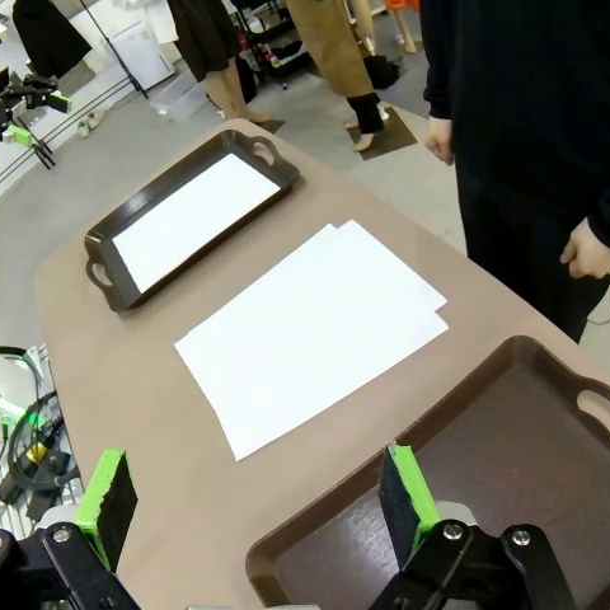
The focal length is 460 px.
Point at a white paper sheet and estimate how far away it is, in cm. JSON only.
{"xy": [230, 189], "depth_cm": 82.4}
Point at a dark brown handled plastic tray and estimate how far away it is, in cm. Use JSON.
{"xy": [507, 447], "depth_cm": 40.4}
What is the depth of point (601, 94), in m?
0.375
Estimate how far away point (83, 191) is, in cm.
325.7
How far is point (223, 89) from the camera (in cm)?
218.3
